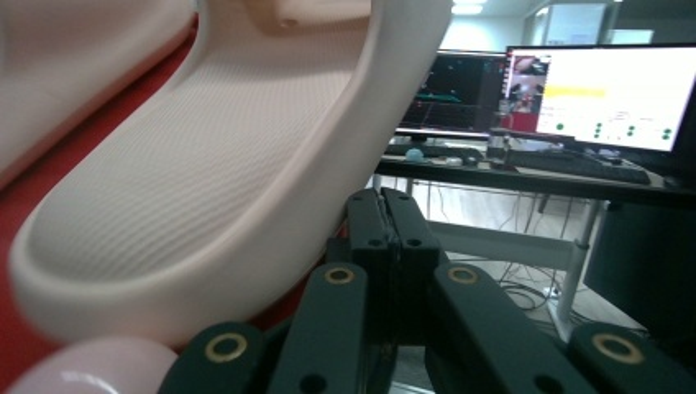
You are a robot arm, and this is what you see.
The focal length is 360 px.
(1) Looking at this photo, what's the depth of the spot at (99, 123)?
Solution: About 19.5cm from the camera.
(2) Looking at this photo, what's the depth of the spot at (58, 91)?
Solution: About 17.6cm from the camera.
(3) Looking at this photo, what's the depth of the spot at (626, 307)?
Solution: About 147.2cm from the camera.
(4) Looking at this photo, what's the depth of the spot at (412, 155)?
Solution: About 124.2cm from the camera.
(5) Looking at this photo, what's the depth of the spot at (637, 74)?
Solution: About 121.8cm from the camera.
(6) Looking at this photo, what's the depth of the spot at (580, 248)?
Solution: About 153.5cm from the camera.
